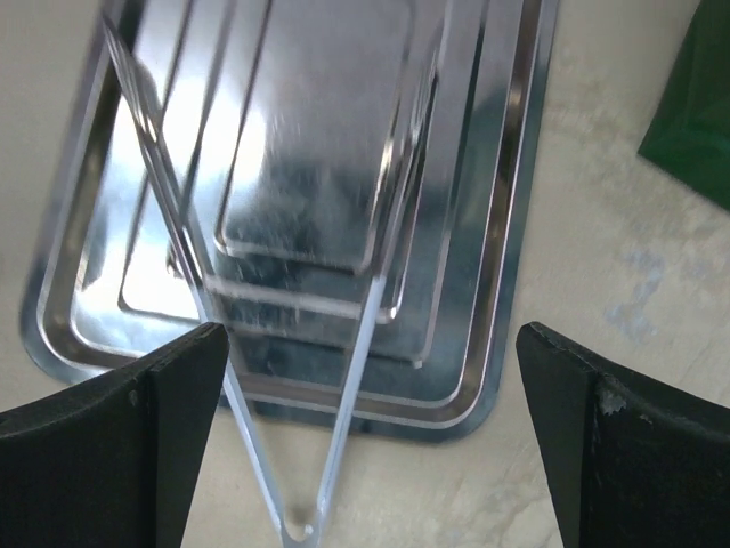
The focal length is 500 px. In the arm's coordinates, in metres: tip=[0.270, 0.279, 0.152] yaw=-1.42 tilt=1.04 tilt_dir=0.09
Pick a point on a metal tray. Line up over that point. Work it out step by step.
Metal tray: pixel (288, 79)
Where the gripper would land: (350, 342)
Gap right in the picture ≈ -0.038 m
Gap up in the picture ≈ 0.151 m
Picture right, in the arm's axes = (cos(yaw), sin(yaw)) = (cos(-1.42), sin(-1.42)) = (0.150, -0.989)
Picture up, in the arm's axes = (-sin(yaw), cos(yaw)) = (0.989, 0.150)
Move = gap right * picture right + gap up * picture up = -0.038 * (0.150, -0.989) + 0.151 * (0.989, 0.150) = (0.144, 0.060) m
New position = tip + move = (0.270, 0.279) + (0.144, 0.060) = (0.414, 0.339) m
Distance to move = sqrt(0.144^2 + 0.060^2) = 0.156 m
Lined up to begin with (within 0.02 m)? 0.156 >= 0.02, so no
